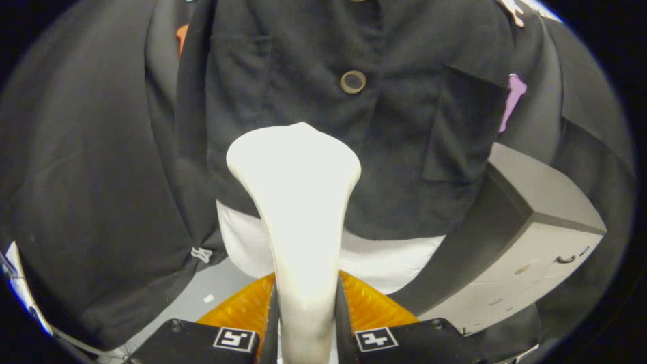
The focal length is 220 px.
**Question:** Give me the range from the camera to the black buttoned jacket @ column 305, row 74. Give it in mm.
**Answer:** Roughly 186 millimetres from the viewpoint.

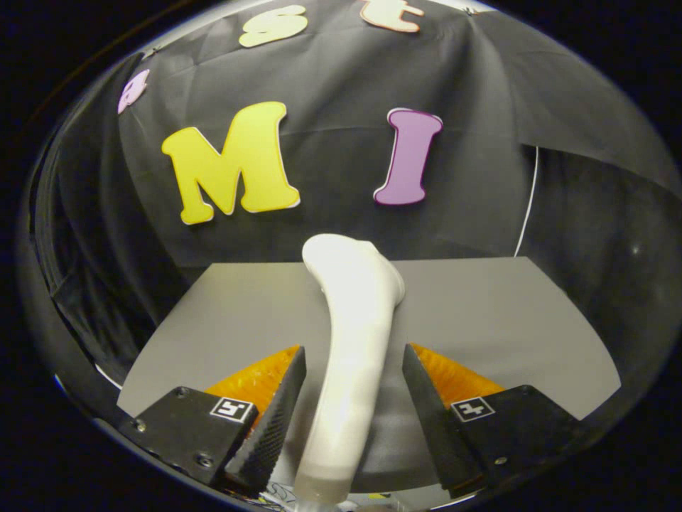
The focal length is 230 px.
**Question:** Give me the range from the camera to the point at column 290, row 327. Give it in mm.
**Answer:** Roughly 206 millimetres from the viewpoint.

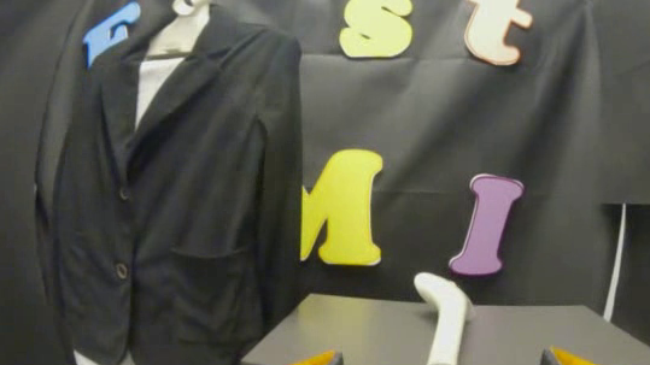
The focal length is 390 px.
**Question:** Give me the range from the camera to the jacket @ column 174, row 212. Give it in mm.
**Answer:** Roughly 512 millimetres from the viewpoint.

